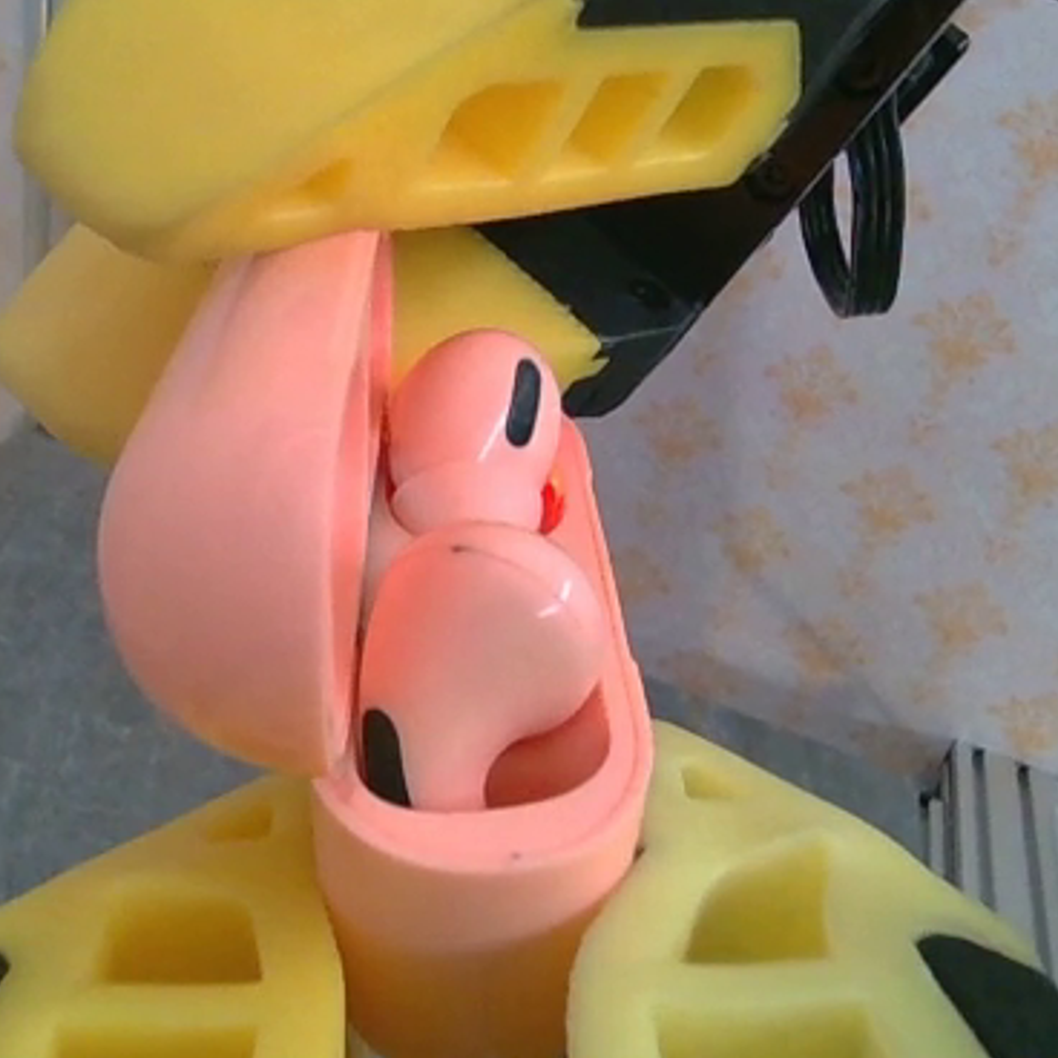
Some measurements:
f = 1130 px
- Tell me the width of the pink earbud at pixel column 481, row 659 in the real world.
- 1.4 cm
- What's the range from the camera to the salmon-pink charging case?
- 5.8 cm
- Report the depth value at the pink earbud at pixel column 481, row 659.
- 6.6 cm
